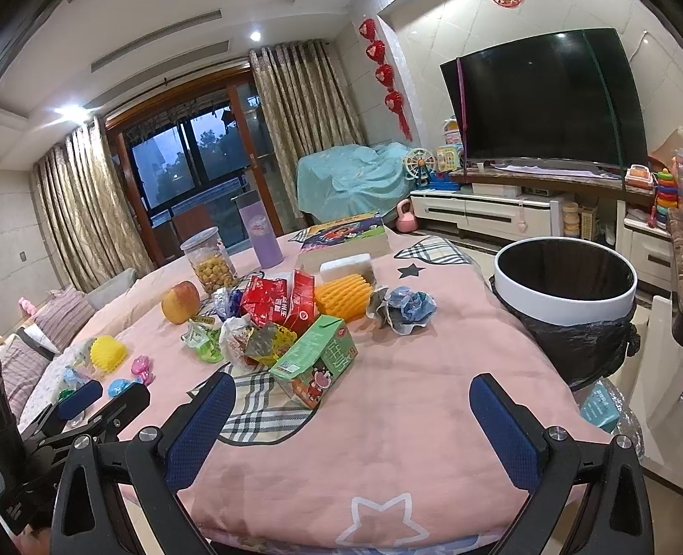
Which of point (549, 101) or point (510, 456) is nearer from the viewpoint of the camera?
point (510, 456)

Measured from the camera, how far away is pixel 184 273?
1596mm

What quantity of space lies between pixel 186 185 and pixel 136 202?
4.901 feet

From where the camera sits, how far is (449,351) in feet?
0.841

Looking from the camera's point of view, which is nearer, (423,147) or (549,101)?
(549,101)

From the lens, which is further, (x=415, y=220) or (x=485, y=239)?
(x=415, y=220)

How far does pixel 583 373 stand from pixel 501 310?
0.399 ft

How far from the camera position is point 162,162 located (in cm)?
324.6

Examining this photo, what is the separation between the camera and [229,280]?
0.628 meters

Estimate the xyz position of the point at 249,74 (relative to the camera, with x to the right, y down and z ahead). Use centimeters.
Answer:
(-101.1, -222.4, 233.6)

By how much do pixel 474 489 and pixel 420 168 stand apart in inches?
84.02

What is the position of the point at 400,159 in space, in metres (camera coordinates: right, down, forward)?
(0.455, -0.926, 2.014)

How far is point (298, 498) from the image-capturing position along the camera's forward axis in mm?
157

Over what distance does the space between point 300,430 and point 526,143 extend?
1675mm

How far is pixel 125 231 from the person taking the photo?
2.062m

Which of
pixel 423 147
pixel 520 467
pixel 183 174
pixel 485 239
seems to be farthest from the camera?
pixel 183 174

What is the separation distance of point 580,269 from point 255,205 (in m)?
0.672

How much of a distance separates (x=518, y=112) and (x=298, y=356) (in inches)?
64.77

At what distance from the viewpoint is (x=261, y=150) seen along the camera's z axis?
2.694 metres

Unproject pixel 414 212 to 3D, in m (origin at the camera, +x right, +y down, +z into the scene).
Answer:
(0.563, -0.515, 2.096)

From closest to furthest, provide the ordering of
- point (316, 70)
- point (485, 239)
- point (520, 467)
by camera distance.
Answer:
point (520, 467)
point (485, 239)
point (316, 70)

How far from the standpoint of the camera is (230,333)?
0.312m

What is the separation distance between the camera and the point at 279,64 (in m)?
2.237
